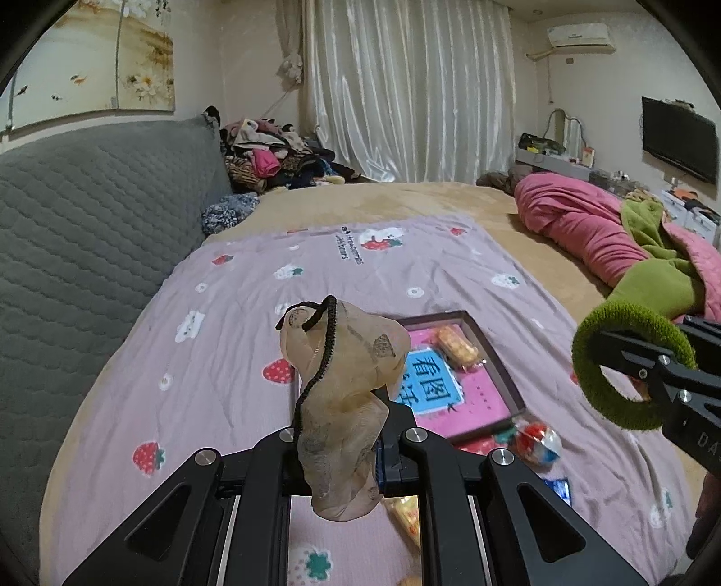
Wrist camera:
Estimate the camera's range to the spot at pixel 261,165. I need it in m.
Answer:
1.45 meters or so.
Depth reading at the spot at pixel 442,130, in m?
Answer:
I'd say 2.20 meters.
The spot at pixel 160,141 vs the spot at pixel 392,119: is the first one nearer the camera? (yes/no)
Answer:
yes
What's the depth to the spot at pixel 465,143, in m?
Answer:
2.31 meters or so.
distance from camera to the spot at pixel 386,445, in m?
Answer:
0.08 meters or so.
